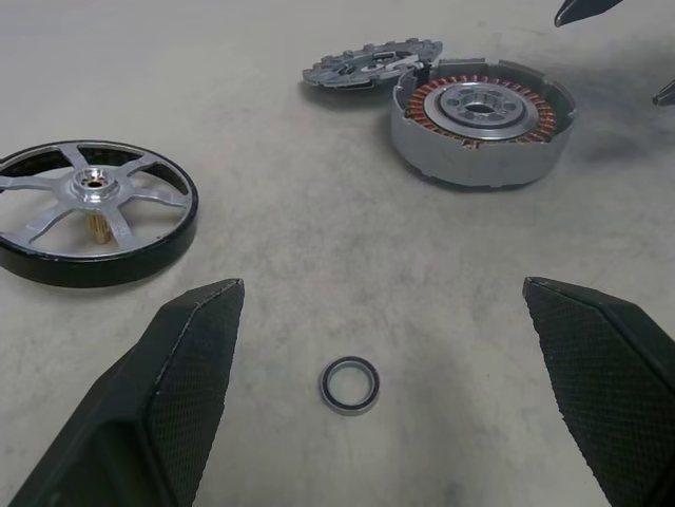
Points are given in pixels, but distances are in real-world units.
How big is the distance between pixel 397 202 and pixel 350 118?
7.3cm

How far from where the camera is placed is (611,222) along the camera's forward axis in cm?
18.0

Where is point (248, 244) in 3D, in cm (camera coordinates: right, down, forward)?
(-3.6, -0.4, 16.7)

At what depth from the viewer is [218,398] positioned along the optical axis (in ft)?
0.269

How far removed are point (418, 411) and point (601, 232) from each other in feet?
0.385

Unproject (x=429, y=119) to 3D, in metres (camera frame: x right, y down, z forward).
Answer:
(0.045, -0.066, 0.203)

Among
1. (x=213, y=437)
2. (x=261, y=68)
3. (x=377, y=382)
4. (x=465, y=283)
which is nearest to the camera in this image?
(x=213, y=437)

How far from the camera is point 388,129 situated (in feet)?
0.740

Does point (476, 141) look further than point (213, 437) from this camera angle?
Yes

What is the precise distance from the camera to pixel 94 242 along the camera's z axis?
0.535ft

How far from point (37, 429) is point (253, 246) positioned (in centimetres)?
8.9

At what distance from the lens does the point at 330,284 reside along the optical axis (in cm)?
15.4

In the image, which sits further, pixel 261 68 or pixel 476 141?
pixel 261 68

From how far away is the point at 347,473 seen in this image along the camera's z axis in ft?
0.366

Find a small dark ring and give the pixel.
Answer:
(350, 385)

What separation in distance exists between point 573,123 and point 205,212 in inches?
6.82

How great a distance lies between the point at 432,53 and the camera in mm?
246

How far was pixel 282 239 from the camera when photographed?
169 mm
